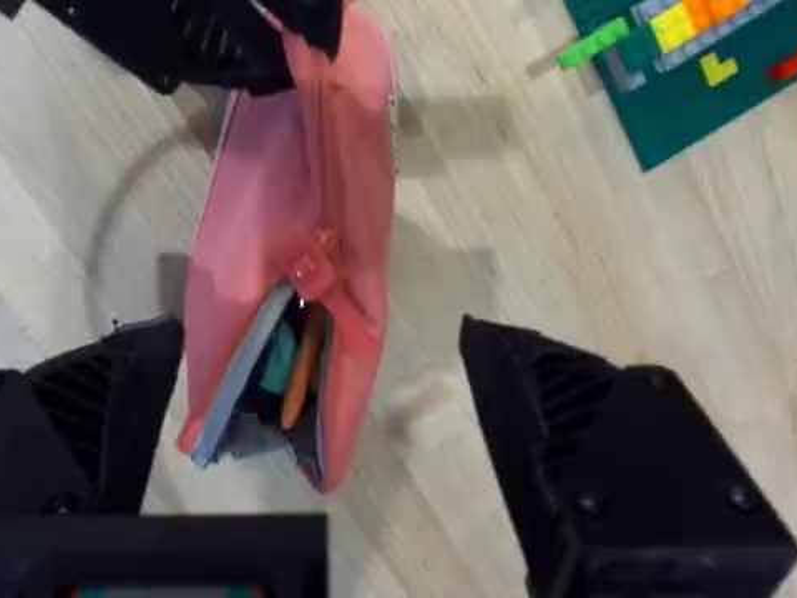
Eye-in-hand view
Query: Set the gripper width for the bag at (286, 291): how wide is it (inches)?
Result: About 3 inches.
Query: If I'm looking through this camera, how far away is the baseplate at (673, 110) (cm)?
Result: It's roughly 33 centimetres from the lens.
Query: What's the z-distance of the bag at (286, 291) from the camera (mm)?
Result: Around 250 millimetres.
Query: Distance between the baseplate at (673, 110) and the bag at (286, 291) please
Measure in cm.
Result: Straight line: 24 centimetres.
